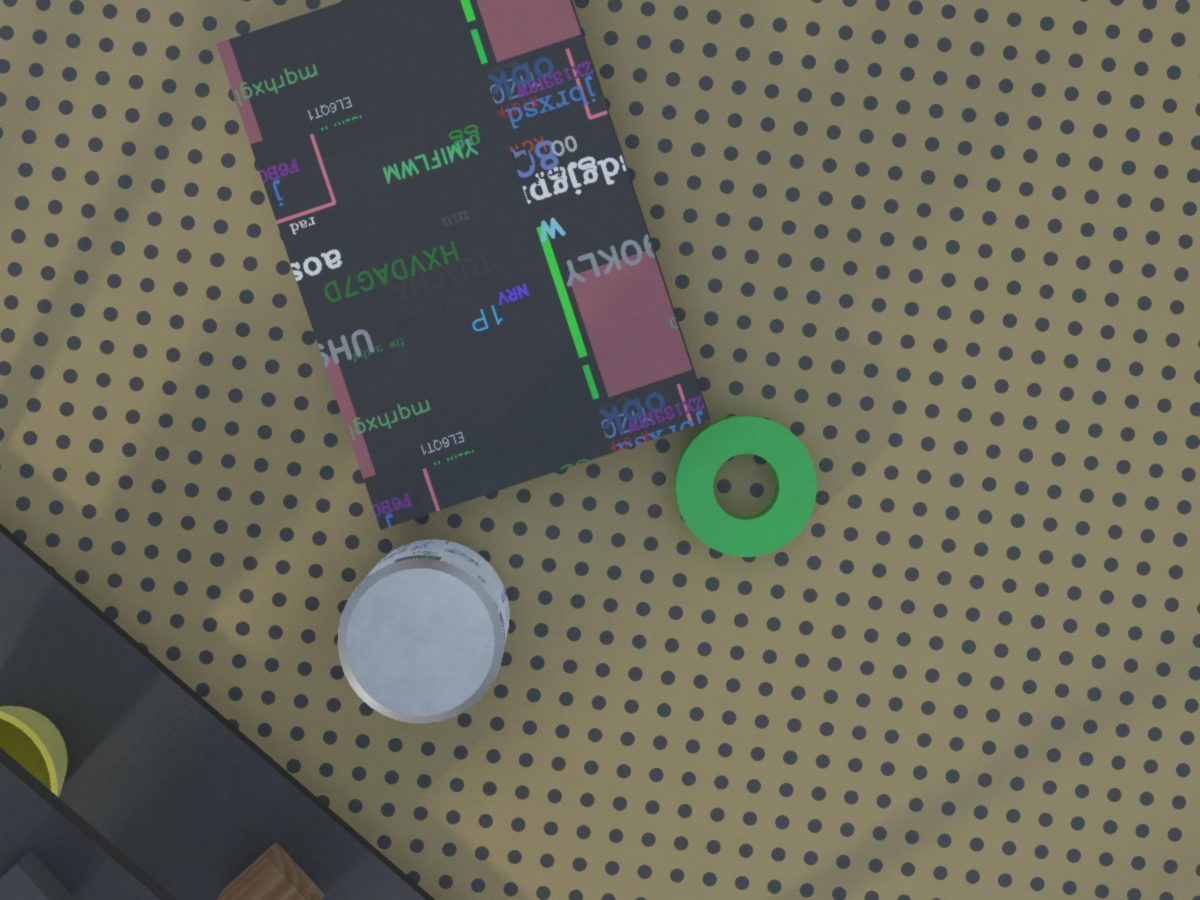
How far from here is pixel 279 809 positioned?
115.2 centimetres

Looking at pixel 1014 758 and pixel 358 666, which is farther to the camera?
pixel 1014 758

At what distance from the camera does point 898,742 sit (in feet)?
3.836

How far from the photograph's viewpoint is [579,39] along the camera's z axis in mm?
1118

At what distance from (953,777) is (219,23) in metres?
0.514

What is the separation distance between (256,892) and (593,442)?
10.43 inches

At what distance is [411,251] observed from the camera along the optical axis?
1.122 meters

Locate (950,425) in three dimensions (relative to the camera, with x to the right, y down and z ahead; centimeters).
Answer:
(17.2, -1.2, 116.2)

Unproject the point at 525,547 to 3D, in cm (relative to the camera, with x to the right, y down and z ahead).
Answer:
(-3.6, 4.8, 116.2)

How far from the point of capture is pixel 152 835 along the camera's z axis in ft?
3.779

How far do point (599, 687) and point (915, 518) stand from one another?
17.6 centimetres

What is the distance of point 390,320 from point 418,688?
0.182 m

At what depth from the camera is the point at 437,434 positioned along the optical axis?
44.33 inches

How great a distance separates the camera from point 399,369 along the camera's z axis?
1.124 metres

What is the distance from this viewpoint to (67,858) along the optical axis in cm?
85.9

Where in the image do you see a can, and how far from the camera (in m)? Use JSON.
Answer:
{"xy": [425, 632], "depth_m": 1.053}

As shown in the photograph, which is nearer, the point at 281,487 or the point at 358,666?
the point at 358,666
